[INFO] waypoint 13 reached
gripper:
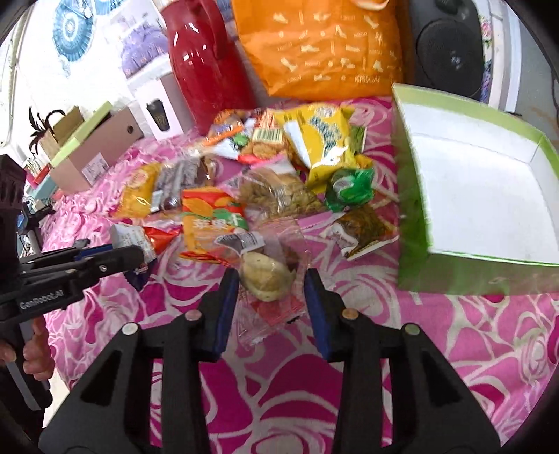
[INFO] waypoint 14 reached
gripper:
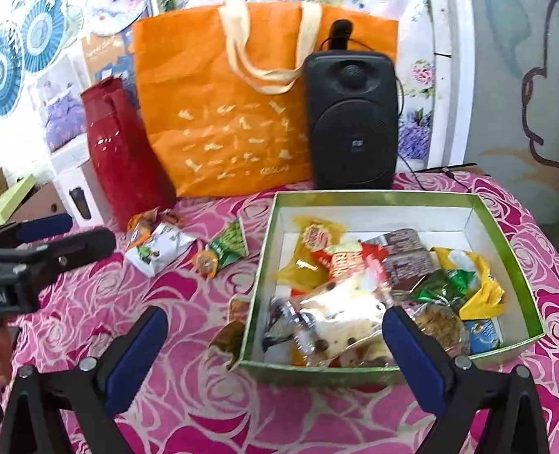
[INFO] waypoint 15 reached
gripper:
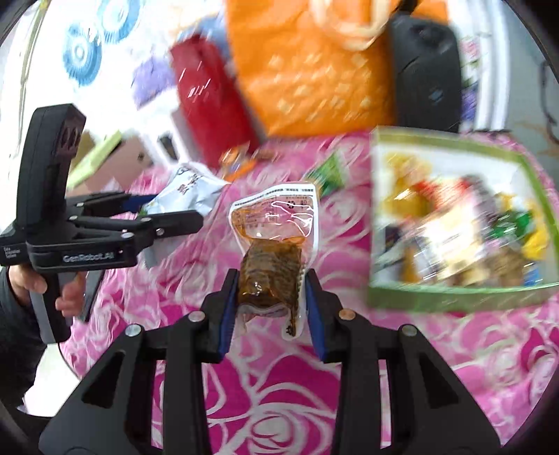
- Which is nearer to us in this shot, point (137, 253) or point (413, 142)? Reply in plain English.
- Point (137, 253) is in front.
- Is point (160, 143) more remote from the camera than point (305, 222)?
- Yes.
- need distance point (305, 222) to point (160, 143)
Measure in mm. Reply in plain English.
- Around 502 millimeters, point to point.
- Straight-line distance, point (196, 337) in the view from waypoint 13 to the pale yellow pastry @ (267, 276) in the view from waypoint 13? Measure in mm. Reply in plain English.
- I get 49 millimeters.
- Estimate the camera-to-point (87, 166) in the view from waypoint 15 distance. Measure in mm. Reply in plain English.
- Around 442 millimeters.
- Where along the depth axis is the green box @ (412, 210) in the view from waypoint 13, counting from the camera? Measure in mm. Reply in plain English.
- Roughly 123 millimeters from the viewpoint.
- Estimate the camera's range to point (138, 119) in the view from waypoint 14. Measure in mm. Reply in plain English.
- It's about 379 millimeters away.
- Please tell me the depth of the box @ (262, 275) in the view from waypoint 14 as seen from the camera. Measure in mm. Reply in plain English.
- 229 millimeters.
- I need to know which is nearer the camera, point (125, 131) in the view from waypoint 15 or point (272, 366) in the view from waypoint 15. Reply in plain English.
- Point (272, 366) in the view from waypoint 15 is in front.
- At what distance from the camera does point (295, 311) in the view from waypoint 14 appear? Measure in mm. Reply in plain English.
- Somewhere near 204 millimeters.
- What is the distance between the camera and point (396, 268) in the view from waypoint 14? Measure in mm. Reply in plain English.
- 249 millimeters.
